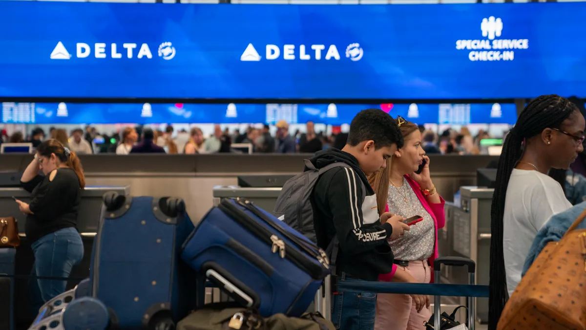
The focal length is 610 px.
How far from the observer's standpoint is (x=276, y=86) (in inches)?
267

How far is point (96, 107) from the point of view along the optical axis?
22.7ft

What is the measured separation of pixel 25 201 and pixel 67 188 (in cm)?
61

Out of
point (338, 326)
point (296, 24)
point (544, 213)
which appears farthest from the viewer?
point (296, 24)

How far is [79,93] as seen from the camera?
6.66m

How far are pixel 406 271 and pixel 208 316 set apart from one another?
1448 millimetres

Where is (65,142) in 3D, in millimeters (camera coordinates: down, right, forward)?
(-278, -2815, 7609)

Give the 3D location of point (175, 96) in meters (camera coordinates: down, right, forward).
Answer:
(-0.74, -1.28, 6.70)

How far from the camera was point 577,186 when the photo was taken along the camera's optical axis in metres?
4.17

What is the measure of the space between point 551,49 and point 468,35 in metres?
0.96

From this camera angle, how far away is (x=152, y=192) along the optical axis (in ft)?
21.5

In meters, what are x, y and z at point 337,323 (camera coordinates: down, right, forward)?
(0.75, 0.21, 2.91)

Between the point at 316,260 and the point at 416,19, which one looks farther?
the point at 416,19

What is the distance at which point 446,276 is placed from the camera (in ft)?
21.4

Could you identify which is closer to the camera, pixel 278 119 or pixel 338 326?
pixel 338 326

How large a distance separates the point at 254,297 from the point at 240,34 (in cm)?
502

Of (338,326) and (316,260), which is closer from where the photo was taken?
(316,260)

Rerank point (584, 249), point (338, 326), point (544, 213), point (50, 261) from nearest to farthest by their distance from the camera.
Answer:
1. point (584, 249)
2. point (544, 213)
3. point (338, 326)
4. point (50, 261)

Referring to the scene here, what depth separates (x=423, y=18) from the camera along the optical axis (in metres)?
6.75

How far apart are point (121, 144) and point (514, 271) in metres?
8.63

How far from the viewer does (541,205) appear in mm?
2316

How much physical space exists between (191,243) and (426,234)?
5.56 feet

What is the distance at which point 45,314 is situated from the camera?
244cm
